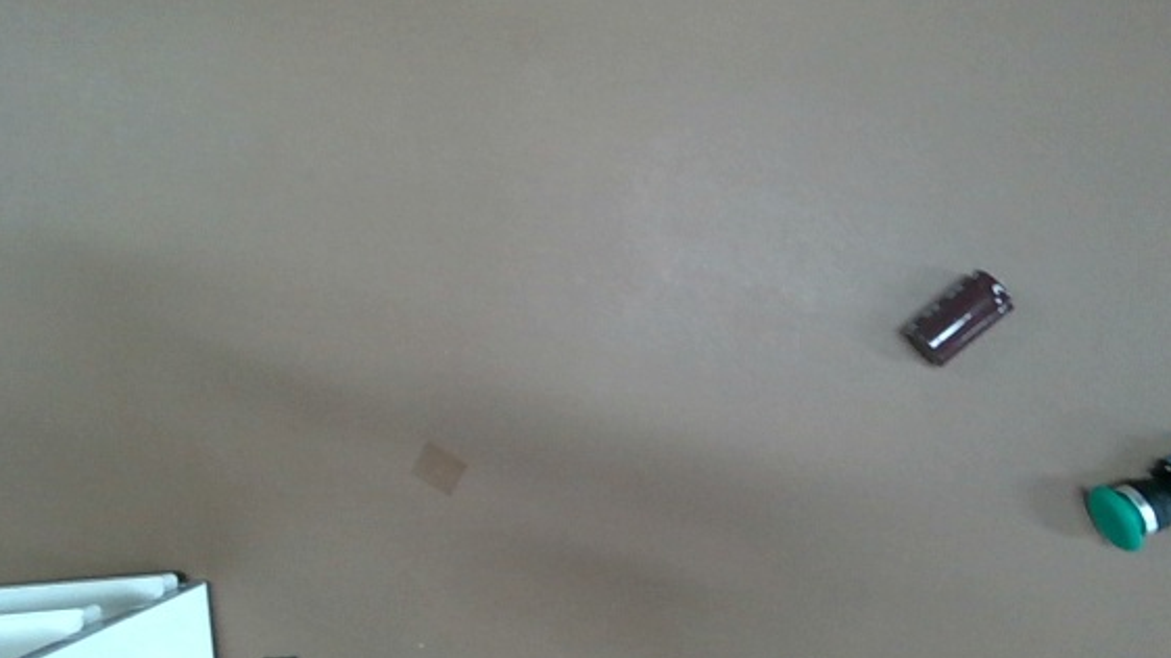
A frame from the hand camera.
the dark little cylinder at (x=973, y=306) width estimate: 3 cm.
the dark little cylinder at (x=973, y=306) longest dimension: 6 cm.
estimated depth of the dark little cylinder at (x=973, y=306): 44 cm.
